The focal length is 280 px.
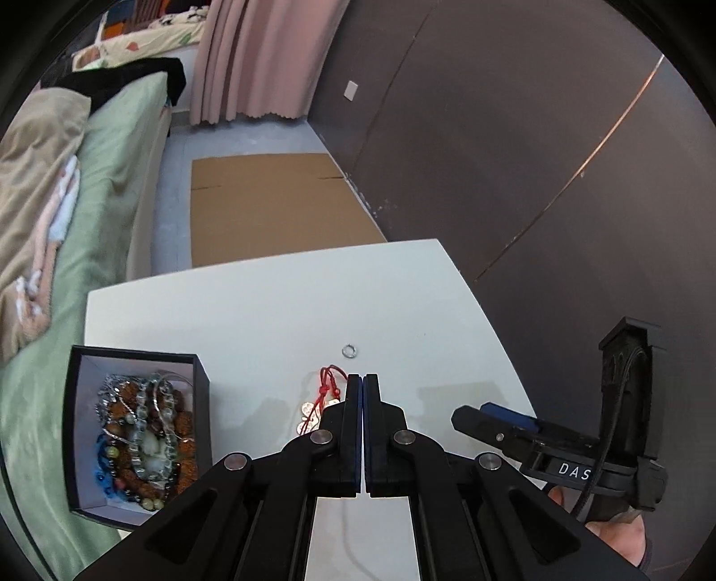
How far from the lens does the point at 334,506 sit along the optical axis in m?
0.175

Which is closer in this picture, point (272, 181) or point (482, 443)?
point (482, 443)

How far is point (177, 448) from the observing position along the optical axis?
0.469ft

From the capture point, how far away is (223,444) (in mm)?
173

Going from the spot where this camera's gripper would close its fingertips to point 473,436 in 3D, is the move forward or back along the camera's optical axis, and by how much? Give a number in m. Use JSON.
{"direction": "forward", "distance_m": 0.030}

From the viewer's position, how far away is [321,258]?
29.4cm

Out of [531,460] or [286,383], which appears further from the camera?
[286,383]

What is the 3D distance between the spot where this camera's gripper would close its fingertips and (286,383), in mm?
108

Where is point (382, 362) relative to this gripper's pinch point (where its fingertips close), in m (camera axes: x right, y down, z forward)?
(0.021, 0.014, 0.126)

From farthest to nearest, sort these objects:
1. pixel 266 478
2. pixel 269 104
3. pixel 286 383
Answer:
pixel 269 104
pixel 286 383
pixel 266 478

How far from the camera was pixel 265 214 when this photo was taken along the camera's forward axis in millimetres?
906

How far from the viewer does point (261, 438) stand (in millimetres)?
186

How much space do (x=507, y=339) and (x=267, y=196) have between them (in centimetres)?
96.1

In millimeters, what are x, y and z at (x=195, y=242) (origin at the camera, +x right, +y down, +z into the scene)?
(-530, -222, 754)

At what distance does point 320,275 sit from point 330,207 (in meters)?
0.840

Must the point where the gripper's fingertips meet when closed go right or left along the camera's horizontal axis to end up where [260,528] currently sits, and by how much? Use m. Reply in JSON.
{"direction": "left", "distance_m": 0.021}

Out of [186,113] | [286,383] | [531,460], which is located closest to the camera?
[531,460]

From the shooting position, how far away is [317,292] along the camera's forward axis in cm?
27.1

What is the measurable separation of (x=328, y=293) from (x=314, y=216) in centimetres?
79.2

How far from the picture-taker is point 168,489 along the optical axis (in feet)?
0.402

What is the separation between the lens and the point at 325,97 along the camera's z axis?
1164mm

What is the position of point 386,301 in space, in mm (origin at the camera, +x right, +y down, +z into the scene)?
(28, -11, 294)

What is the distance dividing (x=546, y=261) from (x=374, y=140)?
2.638ft

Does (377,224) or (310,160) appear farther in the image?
(310,160)

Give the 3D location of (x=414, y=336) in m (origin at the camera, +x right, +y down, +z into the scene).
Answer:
(0.056, 0.027, 0.282)

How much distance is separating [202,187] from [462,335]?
42.03 inches

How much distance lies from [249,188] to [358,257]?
877 mm
